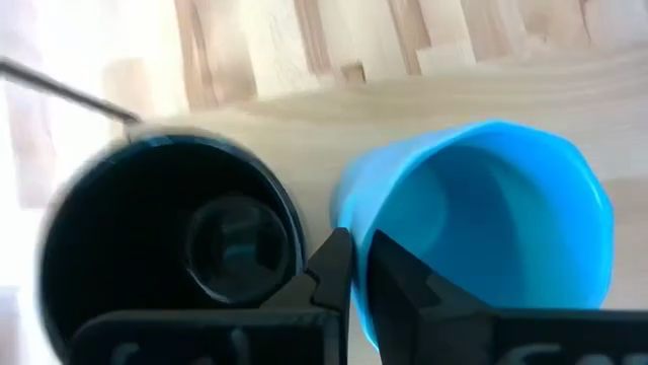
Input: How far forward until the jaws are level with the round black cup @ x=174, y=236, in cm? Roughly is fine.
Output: roughly 8 cm
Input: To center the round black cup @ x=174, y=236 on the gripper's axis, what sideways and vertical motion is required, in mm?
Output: left: 103 mm, down: 41 mm
